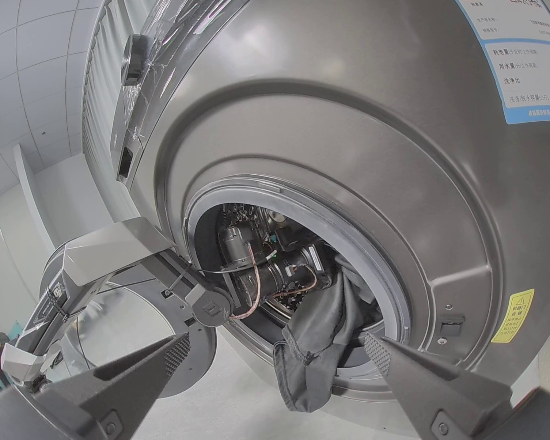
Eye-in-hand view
<question>I need to know which of pixel x=250, y=132 and pixel x=325, y=128 is farther from the camera.</question>
<answer>pixel x=250, y=132</answer>
<question>Where along the depth axis is pixel x=259, y=137, counting from the camera, in m? Digits only.</question>
<answer>0.131</answer>
<question>In this photo, does pixel x=405, y=215 lie less than 0.05 metres from the point the shot was taken from? (yes/no)</question>
<answer>no</answer>
<question>What's the 3D distance pixel x=259, y=137 to pixel x=325, y=128, in m? Digits only.</question>
<answer>0.050</answer>
<question>Does pixel x=216, y=77 appear deeper in the image than pixel x=339, y=116? (yes/no)</question>
<answer>yes</answer>
<question>Estimate depth: pixel x=317, y=144. Measure in m. Digits only.</question>
<answer>0.110</answer>
<question>Can you estimate how far pixel x=250, y=132 is from pixel x=216, y=77, in m? Digits only.</question>
<answer>0.048</answer>
